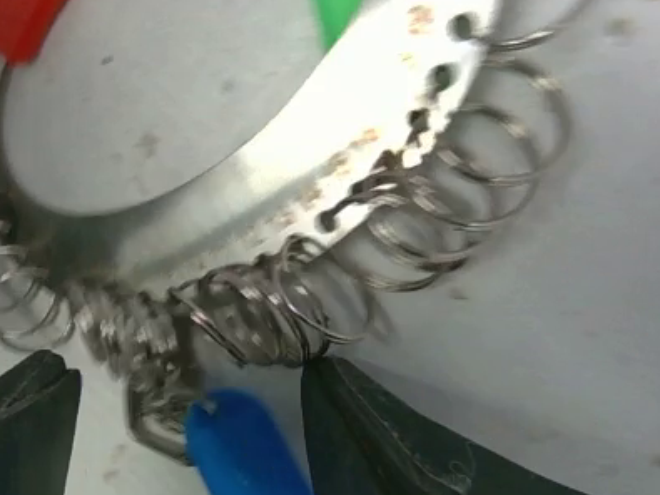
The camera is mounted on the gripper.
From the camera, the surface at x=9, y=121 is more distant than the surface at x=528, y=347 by 3.1 centimeters.
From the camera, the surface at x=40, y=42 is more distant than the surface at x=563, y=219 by 2.8 centimeters.
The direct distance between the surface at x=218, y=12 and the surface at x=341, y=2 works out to 2.7 centimeters.
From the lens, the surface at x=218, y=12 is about 14.4 centimeters away.
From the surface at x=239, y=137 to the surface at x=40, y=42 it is 5.4 centimeters.
